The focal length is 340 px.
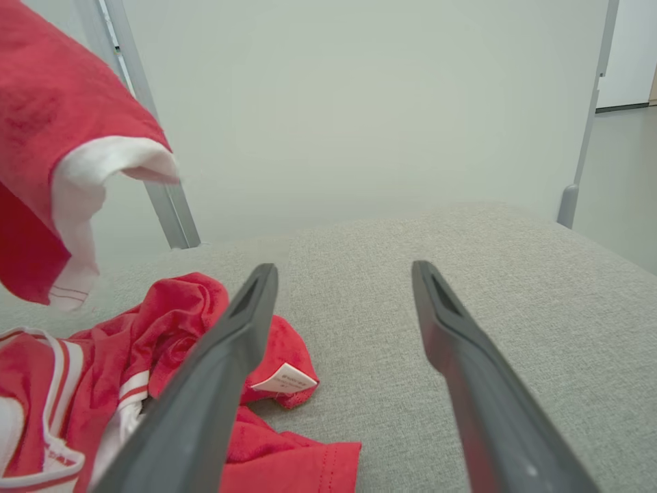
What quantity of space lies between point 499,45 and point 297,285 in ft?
2.264

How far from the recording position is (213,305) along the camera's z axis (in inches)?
9.56

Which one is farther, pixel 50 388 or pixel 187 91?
pixel 187 91

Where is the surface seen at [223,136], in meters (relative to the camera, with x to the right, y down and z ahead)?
(-0.220, -0.231, 0.709)

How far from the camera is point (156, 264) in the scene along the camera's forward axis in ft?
1.470

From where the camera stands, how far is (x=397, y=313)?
0.300m

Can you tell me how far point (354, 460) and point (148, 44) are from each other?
29.41 inches

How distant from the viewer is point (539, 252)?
371 mm

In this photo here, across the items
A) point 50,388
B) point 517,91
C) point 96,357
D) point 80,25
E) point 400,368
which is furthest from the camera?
point 517,91

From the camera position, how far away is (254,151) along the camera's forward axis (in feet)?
2.394

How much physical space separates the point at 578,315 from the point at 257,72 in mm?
657

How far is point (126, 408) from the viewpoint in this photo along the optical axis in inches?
8.03

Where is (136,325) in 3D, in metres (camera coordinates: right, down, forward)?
(-0.131, 0.054, 0.230)

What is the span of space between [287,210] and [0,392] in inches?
25.53

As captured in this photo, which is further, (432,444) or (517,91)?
(517,91)

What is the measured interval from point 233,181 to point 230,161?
0.145 ft

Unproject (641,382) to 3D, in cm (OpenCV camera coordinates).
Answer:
(21.2, 9.2, 22.0)

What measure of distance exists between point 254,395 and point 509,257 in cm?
29.8

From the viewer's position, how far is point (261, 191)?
2.530 ft

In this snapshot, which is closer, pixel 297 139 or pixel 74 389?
pixel 74 389

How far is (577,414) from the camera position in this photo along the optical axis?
206mm

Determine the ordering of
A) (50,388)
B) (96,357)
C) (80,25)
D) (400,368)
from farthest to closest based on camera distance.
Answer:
(80,25)
(400,368)
(96,357)
(50,388)

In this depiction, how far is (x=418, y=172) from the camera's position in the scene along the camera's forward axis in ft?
2.604
